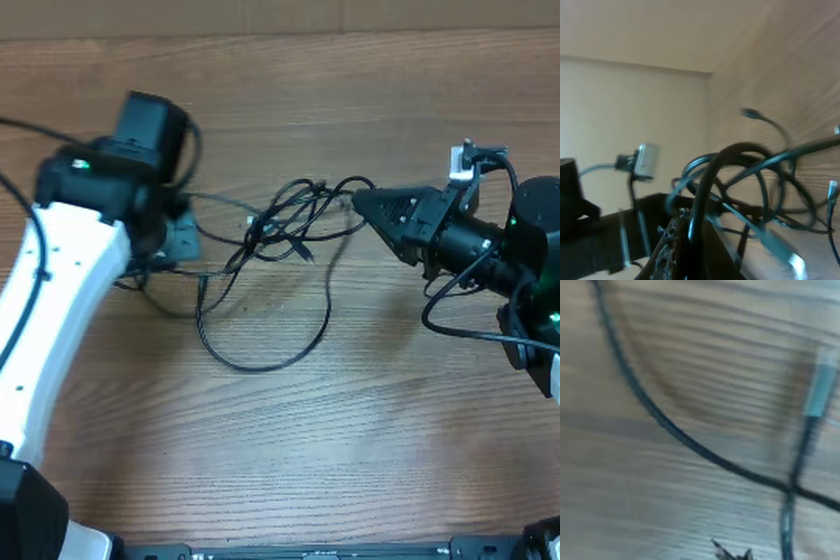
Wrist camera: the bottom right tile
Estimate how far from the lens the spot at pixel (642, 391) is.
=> 25.5 centimetres
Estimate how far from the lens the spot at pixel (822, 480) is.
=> 26.0 centimetres
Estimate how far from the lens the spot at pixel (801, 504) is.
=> 26.3 centimetres
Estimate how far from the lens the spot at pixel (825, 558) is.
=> 27.0 centimetres
